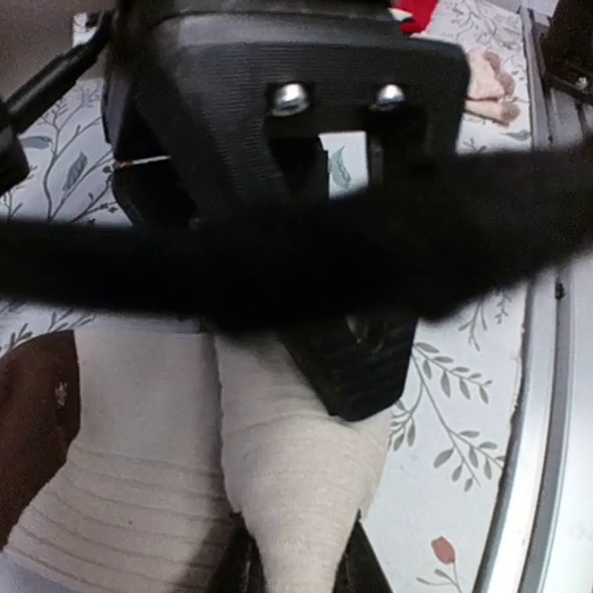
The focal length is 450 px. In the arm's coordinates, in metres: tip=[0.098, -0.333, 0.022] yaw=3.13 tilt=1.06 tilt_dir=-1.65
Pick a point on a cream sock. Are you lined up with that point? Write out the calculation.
Cream sock: pixel (303, 470)
Going straight down, the gripper lands at: (291, 547)
Gap right in the image ~ -0.001 m
Gap up in the image ~ 0.011 m
Image right, in the arm's axes = (cos(yaw), sin(yaw)) = (cos(3.13), sin(3.13)) = (-1.000, 0.012)
Image up, in the arm's axes = (-sin(yaw), cos(yaw)) = (-0.012, -1.000)
Move = gap right * image right + gap up * image up = -0.001 * (-1.000, 0.012) + 0.011 * (-0.012, -1.000) = (0.001, -0.011) m
New position = tip + move = (0.098, -0.333) + (0.001, -0.011) = (0.099, -0.344) m
Distance to move = sqrt(0.001**2 + (-0.011)**2) = 0.011 m
Lined up (within 0.02 m)? 0.011 < 0.02, so yes
